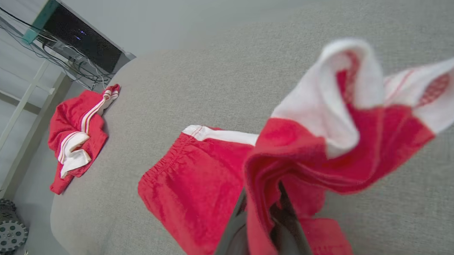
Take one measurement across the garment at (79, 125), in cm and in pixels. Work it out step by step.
Physical size ≈ 23.9 cm
Edges: (62, 191), (89, 90)
Size in the image = sqrt((89 - 62)^2 + (191 - 90)^2) = 105 px
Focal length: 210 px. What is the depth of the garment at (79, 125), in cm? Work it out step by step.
Distance from the camera = focal length * physical size / size in the image = 210 * 23.9 / 105 = 47.8 cm
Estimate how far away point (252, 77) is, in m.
0.306
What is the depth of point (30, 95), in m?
1.534
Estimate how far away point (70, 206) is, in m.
0.382
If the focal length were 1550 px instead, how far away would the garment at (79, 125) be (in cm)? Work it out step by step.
Distance from the camera = focal length * physical size / size in the image = 1550 * 23.9 / 105 = 352.8 cm
